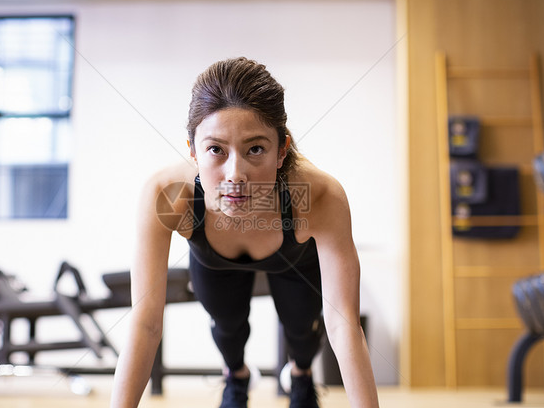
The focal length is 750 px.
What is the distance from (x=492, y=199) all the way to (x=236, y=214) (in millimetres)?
3989

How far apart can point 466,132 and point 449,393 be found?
1723 millimetres

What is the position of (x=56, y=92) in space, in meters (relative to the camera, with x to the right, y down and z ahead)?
(-1.75, -0.91, 6.01)

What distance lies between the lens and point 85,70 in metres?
3.73

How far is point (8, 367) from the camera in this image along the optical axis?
3963mm

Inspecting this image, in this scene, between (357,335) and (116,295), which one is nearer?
(357,335)

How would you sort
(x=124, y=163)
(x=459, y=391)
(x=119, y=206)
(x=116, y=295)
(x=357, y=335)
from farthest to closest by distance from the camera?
(x=459, y=391), (x=116, y=295), (x=119, y=206), (x=124, y=163), (x=357, y=335)

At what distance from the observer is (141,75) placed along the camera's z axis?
8.81 ft

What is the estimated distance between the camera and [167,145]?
1.49 metres

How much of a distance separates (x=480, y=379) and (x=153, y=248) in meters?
3.98

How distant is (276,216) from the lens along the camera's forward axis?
4.70 feet

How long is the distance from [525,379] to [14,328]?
369 centimetres

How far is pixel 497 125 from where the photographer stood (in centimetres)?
514

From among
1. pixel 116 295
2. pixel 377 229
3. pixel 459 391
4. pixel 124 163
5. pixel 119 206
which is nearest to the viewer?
pixel 124 163

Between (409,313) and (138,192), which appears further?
(409,313)

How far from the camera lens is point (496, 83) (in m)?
5.20

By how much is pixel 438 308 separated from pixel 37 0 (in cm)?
384

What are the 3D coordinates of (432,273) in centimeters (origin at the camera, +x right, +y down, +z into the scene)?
(106, 46, 502)

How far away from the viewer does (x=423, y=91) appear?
17.0ft

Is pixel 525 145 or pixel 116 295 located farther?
pixel 525 145

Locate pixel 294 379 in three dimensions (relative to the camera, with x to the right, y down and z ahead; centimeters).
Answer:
(7, 53, 225)

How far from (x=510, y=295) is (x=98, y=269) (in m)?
2.88

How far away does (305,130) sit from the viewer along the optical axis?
143cm
